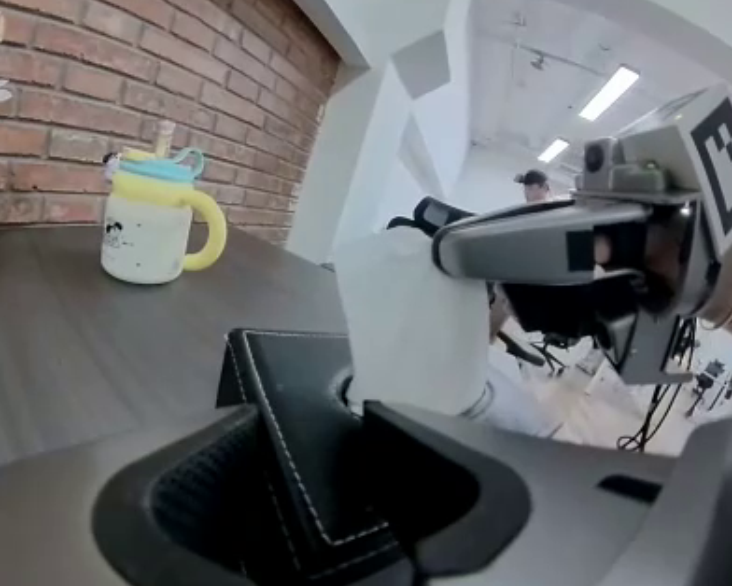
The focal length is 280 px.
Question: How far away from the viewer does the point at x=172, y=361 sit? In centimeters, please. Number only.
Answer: 21.9

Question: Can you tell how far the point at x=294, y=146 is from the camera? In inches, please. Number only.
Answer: 34.4

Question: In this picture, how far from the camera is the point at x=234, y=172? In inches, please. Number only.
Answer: 26.9

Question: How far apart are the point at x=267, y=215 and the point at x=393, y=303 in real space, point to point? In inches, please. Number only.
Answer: 35.1

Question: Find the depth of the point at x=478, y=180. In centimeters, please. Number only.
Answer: 508.2

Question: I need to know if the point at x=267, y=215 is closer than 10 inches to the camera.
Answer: No.

